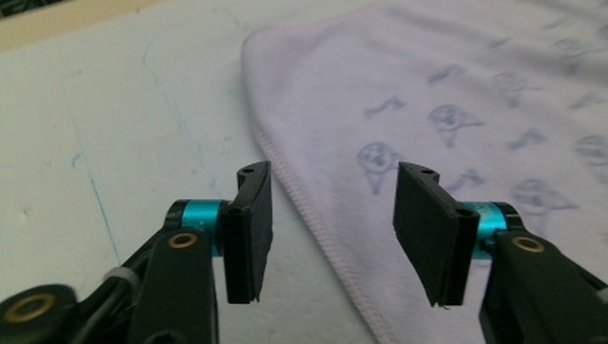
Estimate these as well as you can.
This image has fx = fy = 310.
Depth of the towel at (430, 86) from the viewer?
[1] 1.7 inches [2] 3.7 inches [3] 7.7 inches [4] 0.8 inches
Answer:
[3]
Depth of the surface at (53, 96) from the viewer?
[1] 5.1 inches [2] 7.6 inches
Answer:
[2]
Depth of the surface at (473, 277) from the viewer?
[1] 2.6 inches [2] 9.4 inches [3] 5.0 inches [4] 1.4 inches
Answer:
[3]
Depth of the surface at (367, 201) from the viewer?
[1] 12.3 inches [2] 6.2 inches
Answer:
[2]
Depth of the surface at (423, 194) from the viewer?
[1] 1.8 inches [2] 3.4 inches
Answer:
[2]
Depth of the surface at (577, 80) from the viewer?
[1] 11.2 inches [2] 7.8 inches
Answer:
[2]
